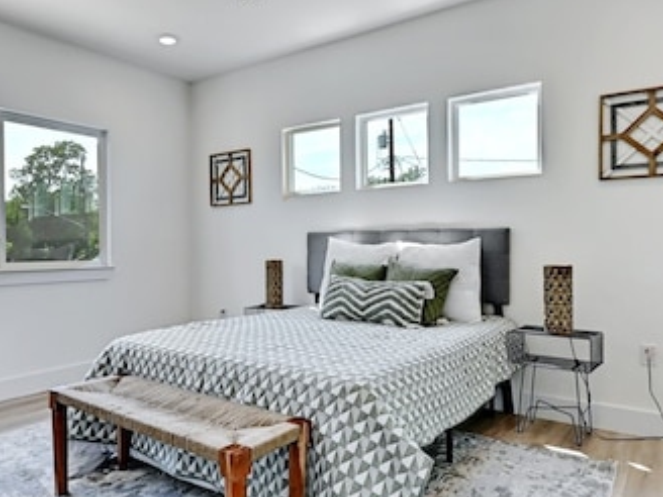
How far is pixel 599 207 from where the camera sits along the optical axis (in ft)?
11.2

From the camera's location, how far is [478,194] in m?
3.80

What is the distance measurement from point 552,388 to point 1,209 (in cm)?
378

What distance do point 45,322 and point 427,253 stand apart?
2.77 metres

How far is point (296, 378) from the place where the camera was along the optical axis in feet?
6.85

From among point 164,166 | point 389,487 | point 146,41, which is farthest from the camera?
point 164,166

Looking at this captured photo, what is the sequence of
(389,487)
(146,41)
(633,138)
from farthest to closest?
1. (146,41)
2. (633,138)
3. (389,487)

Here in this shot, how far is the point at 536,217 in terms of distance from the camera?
11.8ft

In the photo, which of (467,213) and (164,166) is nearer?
(467,213)

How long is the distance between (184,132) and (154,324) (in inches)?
71.0

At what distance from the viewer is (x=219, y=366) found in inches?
90.1

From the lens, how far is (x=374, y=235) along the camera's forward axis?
13.4 ft

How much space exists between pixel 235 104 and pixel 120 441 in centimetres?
321

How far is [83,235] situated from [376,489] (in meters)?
3.36

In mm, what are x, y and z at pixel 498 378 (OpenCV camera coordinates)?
(880, 708, 3216)

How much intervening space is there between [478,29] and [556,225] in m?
1.35

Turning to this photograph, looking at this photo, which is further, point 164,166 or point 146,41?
point 164,166

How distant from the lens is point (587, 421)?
11.2ft

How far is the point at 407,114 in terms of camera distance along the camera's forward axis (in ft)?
13.5

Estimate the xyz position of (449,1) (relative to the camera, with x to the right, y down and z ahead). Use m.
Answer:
(0.73, -1.59, 3.74)

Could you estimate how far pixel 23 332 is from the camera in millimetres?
3766

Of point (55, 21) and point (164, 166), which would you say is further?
point (164, 166)

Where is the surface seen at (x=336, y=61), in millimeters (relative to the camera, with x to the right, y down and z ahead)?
(13, -1444, 4375)
